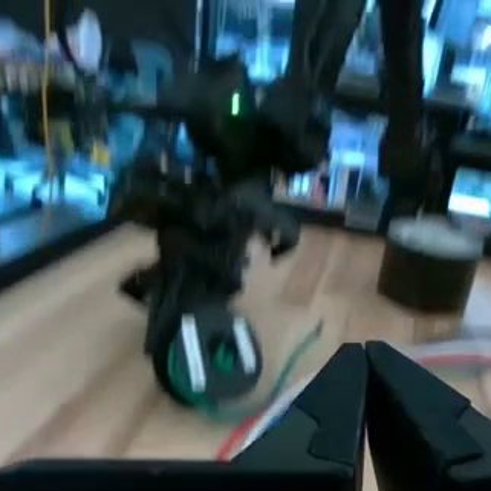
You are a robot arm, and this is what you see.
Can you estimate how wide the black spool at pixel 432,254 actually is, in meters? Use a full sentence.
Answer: The black spool at pixel 432,254 has a width of 0.098 meters.
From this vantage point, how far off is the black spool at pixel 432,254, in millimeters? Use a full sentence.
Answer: The z-distance from the camera to the black spool at pixel 432,254 is 507 millimeters.
